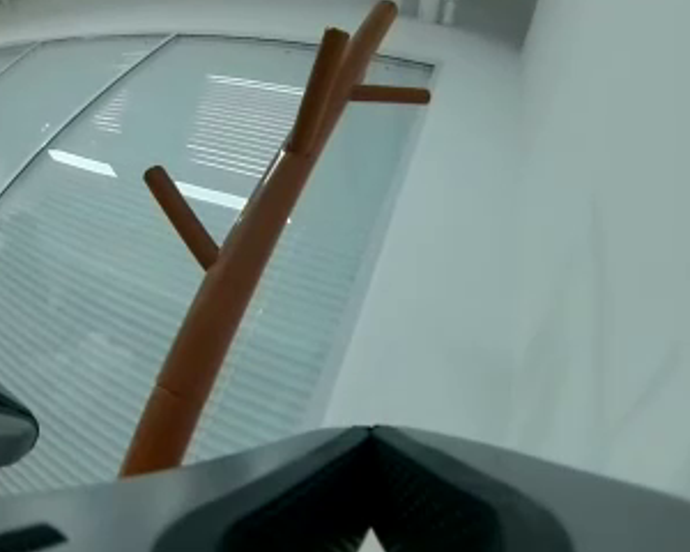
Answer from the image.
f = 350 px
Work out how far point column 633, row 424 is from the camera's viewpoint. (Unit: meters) 0.198 m
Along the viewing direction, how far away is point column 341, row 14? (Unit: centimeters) 93.5 cm
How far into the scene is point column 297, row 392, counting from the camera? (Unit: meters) 0.482 m
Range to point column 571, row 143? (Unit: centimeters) 40.1 cm
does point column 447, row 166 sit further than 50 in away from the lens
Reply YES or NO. NO
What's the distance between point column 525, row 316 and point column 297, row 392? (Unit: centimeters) 33.7 cm
